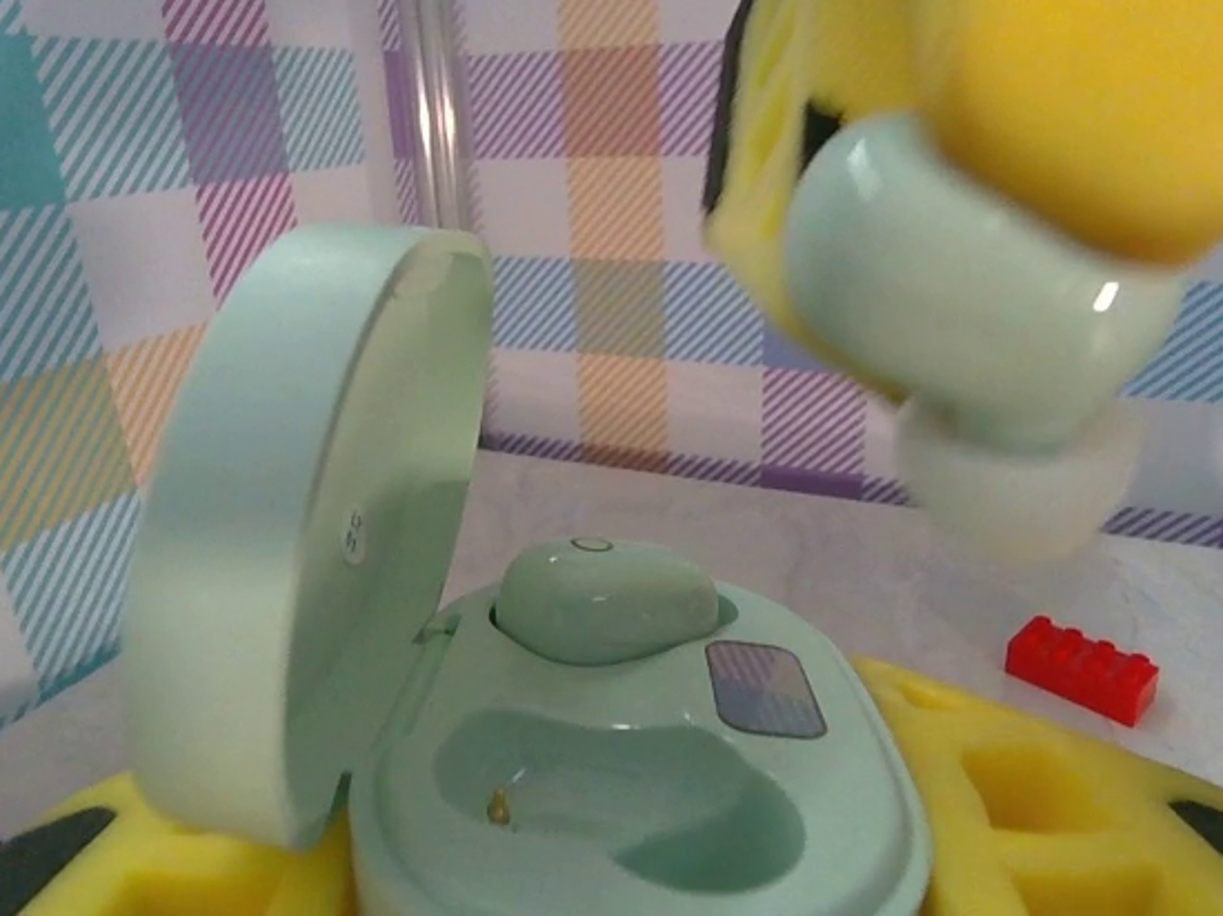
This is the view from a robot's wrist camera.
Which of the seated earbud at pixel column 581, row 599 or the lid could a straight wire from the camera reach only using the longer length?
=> The seated earbud
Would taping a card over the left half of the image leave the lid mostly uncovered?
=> No
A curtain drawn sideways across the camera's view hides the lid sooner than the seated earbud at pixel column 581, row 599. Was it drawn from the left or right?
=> Left
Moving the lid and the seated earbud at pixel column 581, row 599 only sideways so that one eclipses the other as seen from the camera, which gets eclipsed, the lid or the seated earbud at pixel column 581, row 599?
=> The seated earbud
